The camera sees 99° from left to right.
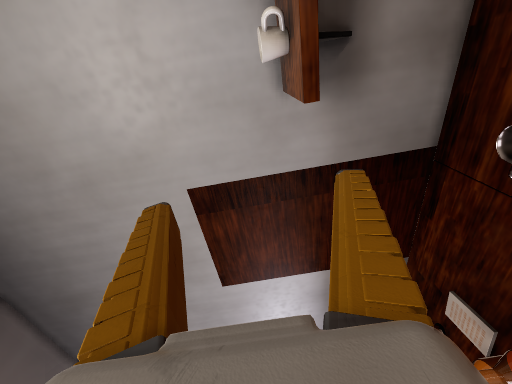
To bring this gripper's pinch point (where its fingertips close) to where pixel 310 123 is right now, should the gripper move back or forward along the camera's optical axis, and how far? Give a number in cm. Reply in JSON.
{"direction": "forward", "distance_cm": 50.3}

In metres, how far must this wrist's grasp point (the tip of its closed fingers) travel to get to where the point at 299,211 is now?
0.685

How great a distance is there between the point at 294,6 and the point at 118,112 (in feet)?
1.731

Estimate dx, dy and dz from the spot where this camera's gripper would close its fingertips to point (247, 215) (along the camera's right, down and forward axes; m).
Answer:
(-0.030, 0.080, 0.656)

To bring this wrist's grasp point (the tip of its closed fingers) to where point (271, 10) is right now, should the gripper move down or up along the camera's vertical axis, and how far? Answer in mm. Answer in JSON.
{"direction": "up", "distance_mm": 333}

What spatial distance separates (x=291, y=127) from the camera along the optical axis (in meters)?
0.674

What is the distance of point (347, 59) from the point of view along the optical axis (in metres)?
0.593

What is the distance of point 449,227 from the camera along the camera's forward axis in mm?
737

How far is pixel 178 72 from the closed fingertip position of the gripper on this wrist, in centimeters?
56.6

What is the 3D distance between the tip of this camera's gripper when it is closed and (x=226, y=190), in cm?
60.7

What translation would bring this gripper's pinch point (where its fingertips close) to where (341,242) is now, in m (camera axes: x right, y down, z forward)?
(0.035, 0.011, -0.082)

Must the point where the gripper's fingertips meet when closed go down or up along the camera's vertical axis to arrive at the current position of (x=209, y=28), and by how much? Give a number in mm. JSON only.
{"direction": "up", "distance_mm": 410}

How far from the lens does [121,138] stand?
26.00 inches

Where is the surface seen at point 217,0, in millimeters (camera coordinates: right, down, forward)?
(-90, -449, 517)

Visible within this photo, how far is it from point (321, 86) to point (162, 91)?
442 mm

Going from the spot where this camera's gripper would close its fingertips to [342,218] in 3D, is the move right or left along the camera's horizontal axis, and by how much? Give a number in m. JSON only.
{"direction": "right", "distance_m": 0.041}

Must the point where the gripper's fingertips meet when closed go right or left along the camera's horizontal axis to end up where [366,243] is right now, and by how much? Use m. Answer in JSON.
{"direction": "right", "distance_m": 0.042}

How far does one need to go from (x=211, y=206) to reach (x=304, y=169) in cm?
35.2

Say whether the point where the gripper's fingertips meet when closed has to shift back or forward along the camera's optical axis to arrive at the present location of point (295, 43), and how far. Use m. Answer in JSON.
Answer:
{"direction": "forward", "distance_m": 0.234}

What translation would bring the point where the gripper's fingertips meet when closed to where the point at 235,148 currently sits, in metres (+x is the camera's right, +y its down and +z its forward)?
(-0.063, -0.146, 0.528)
